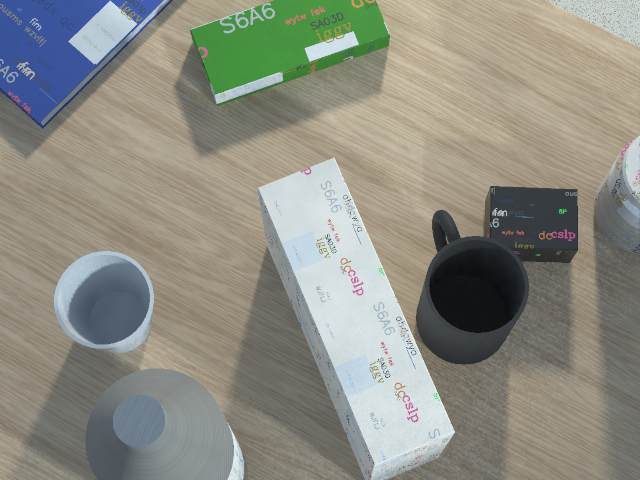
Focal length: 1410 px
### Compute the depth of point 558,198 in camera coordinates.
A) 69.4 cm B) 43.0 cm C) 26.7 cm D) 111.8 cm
D) 111.8 cm

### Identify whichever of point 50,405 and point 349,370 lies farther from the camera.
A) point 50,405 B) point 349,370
A) point 50,405

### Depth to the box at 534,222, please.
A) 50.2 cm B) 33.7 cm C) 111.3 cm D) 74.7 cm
C) 111.3 cm

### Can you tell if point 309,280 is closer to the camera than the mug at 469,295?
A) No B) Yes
B) Yes

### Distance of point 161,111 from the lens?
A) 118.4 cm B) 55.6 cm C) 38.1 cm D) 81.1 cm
A) 118.4 cm

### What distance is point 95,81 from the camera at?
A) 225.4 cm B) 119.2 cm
B) 119.2 cm

